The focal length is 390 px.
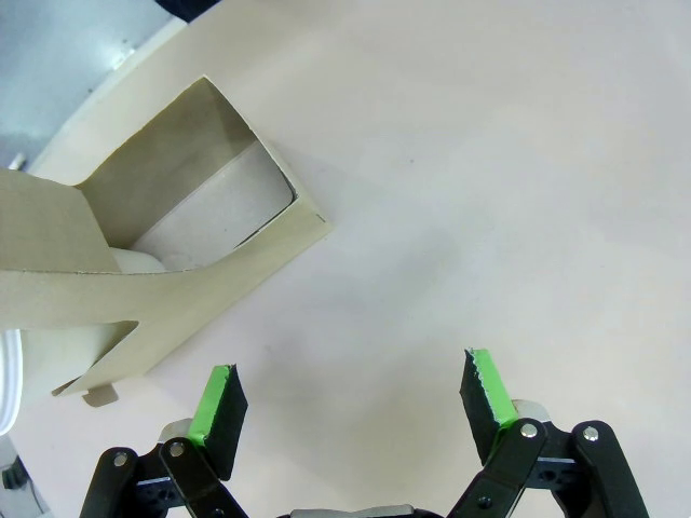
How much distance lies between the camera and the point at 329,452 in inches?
9.31

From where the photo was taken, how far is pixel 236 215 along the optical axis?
258 millimetres

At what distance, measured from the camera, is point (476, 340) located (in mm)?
230

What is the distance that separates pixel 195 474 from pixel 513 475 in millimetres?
73

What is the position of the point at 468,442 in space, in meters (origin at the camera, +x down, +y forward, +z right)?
(0.114, 0.225, 0.079)

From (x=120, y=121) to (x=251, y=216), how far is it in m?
0.16

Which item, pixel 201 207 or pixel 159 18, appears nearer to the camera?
pixel 201 207

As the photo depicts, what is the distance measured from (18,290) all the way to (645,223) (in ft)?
1.12

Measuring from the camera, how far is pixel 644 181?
0.22m

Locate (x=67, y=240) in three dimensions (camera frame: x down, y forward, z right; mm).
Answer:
(-10, 127, -109)

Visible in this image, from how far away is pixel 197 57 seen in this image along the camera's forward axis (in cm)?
27.6

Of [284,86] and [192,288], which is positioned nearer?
[192,288]

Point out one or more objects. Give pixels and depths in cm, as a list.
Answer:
- brown cardboard carrier (162, 247): 26.5 cm

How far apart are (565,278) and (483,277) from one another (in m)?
0.06

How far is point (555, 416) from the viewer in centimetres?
21.8

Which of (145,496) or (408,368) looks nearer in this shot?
(145,496)

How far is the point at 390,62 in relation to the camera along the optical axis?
0.25m

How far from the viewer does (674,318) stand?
0.687ft
